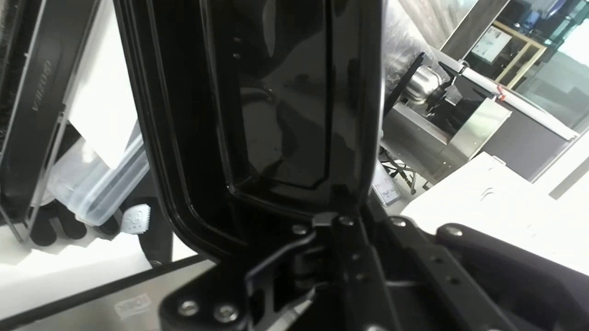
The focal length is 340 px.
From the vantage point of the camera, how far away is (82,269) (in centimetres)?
45.7

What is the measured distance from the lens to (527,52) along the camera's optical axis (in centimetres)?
566.9

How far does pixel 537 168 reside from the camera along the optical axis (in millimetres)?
3787

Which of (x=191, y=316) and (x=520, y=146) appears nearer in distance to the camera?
(x=191, y=316)

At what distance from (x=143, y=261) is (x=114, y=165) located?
0.234 m

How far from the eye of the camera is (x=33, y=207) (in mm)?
396

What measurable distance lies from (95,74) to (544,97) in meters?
6.633

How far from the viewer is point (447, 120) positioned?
1.614 meters

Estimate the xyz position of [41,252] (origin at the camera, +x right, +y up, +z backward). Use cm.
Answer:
(-33.2, -11.3, -44.5)

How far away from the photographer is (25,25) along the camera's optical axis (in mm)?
369

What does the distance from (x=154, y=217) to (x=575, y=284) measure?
520 millimetres

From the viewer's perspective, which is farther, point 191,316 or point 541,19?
point 541,19

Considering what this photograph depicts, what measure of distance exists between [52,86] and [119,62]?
0.098 metres

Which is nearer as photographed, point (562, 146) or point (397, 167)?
point (397, 167)

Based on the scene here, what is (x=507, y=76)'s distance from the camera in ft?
19.645

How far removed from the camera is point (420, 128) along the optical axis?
1637mm

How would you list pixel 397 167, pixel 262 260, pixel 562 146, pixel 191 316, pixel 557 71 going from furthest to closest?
pixel 557 71, pixel 562 146, pixel 397 167, pixel 262 260, pixel 191 316

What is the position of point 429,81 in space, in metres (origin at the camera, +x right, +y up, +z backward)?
(0.647, 0.412, -1.622)

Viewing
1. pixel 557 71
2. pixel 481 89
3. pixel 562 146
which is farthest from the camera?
pixel 557 71

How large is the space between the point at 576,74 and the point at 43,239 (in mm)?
6482

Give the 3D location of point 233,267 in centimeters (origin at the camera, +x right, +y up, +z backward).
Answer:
(-1.8, -3.0, -9.9)

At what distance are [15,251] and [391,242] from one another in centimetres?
51.0

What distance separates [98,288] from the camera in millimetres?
442
